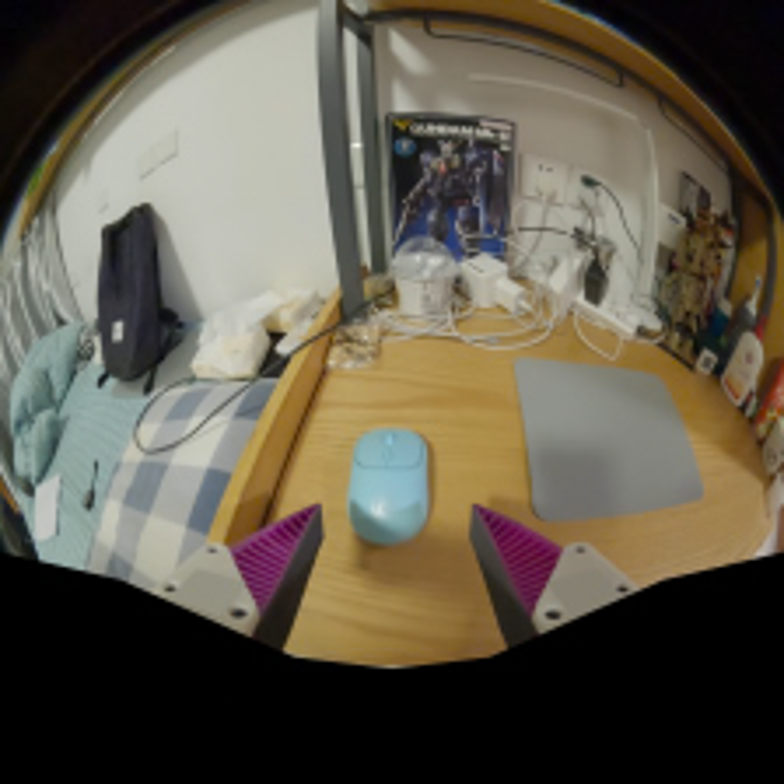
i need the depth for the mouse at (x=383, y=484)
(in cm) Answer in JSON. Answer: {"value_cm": 23.3}
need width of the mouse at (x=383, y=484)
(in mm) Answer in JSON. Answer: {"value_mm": 62}
